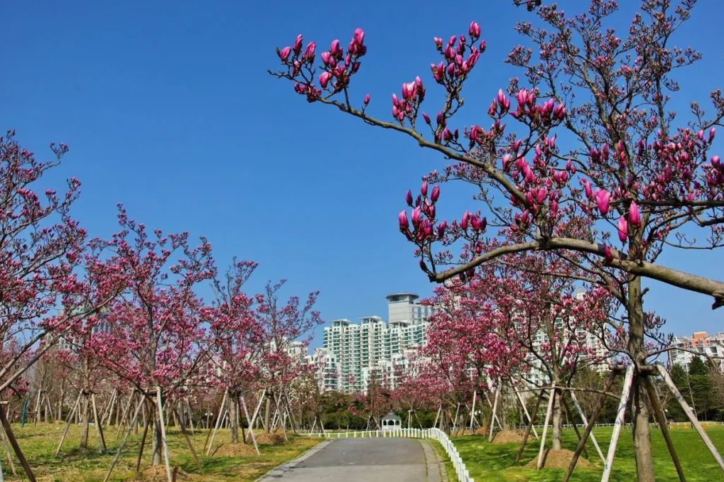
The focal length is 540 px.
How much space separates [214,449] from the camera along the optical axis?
2212 centimetres

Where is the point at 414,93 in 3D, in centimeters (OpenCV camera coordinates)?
(53, -149, 541)

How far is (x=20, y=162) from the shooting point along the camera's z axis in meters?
11.1

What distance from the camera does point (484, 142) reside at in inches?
221

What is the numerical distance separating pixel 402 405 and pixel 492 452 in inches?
1394

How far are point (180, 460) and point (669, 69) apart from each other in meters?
18.2

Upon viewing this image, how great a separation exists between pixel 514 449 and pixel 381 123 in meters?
16.8

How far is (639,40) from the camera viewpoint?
33.4ft

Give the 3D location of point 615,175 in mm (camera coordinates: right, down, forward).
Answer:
(4092, -1055, 8663)

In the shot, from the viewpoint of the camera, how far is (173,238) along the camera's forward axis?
54.1 ft

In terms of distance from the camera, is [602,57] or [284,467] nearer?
[602,57]

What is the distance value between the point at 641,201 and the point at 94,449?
2302cm

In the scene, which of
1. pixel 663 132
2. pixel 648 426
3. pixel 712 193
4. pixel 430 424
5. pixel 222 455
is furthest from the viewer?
pixel 430 424

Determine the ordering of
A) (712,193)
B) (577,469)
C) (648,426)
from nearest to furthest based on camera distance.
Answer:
(712,193) → (648,426) → (577,469)

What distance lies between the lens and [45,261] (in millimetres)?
10831

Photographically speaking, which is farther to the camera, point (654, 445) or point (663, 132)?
point (654, 445)

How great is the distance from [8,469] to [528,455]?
51.7 ft

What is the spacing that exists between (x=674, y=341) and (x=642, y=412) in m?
3.24

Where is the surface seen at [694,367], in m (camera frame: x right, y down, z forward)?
(36.71, 13.96, 59.43)

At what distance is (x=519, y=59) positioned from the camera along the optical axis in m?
11.2

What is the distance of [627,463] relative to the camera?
596 inches

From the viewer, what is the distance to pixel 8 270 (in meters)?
10.3

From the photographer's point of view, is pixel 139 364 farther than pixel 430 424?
No
